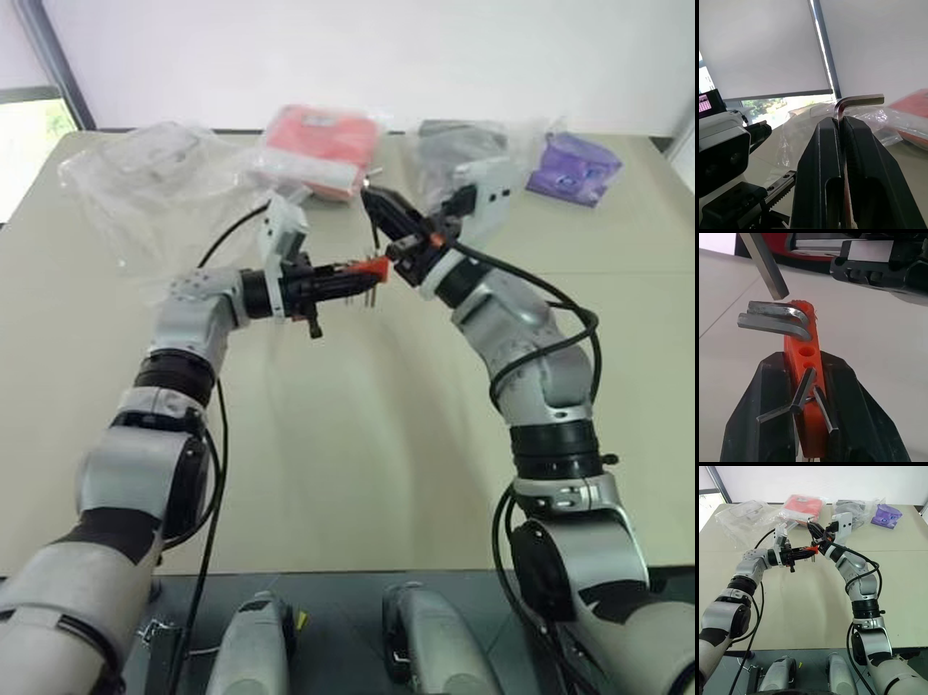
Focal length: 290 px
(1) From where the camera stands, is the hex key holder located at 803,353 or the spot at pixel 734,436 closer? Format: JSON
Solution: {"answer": "spot at pixel 734,436"}
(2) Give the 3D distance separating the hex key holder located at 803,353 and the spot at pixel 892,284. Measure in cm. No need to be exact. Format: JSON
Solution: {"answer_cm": 4}
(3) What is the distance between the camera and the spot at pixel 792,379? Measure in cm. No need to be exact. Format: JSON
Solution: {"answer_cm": 8}
